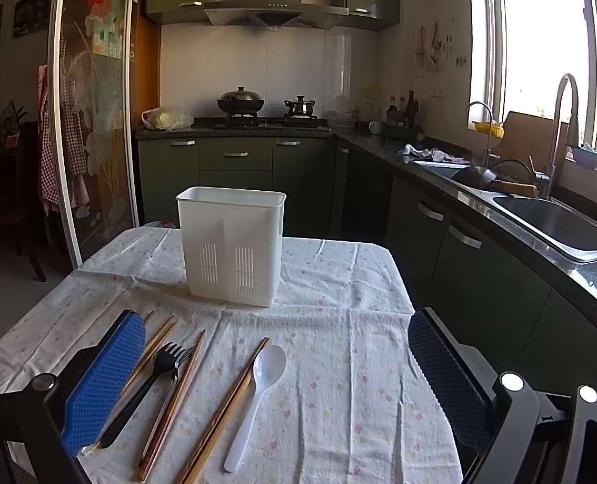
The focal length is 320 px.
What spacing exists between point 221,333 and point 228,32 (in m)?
2.394

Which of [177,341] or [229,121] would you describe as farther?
[229,121]

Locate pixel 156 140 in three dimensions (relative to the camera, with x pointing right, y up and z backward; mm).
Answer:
(-874, 631, -1805)

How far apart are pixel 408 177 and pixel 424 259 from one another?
28.3 centimetres

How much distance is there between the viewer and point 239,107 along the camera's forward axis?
6.473 feet

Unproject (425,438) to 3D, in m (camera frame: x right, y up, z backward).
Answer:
(0.132, -0.200, -0.268)

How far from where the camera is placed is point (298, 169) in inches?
79.80

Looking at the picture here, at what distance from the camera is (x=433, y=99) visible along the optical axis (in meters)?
1.721

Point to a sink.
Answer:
[559,225]

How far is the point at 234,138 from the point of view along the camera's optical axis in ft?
6.171

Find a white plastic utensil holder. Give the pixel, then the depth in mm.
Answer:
(230, 244), 425 mm

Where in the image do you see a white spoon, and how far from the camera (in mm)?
[257, 399], 309 mm

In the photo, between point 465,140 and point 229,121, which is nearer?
point 465,140

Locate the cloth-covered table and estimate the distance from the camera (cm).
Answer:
[328,404], 31.5 cm

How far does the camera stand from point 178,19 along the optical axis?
1823 millimetres

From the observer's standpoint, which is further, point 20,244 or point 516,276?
point 20,244

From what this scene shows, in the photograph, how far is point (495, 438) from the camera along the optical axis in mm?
51

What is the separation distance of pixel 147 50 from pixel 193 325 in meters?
2.224

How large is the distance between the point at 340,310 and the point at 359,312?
28 mm

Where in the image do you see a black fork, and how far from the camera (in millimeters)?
[141, 393], 294 millimeters

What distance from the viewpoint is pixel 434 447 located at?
25.6 centimetres

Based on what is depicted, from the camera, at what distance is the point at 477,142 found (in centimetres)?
139.6
